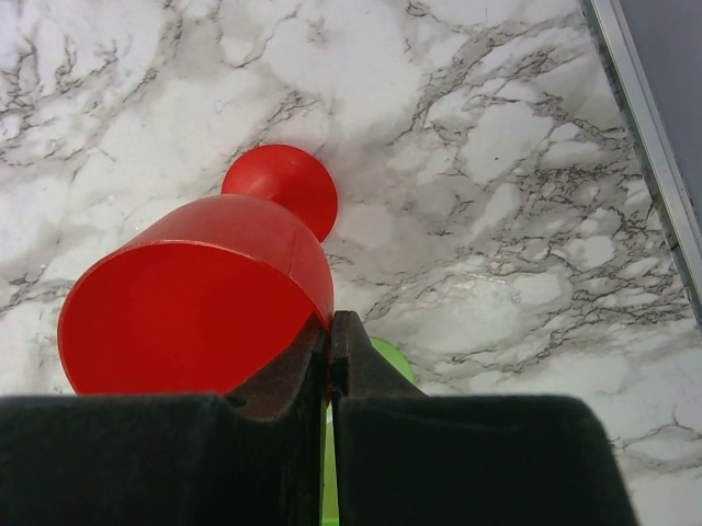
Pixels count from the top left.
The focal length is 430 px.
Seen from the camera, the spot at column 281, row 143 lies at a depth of 28.3cm.
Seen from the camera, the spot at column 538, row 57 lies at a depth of 25.8cm.
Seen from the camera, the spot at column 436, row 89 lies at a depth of 26.7cm.
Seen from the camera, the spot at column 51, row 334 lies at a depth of 33.2cm.
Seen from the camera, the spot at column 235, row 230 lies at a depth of 12.7cm.
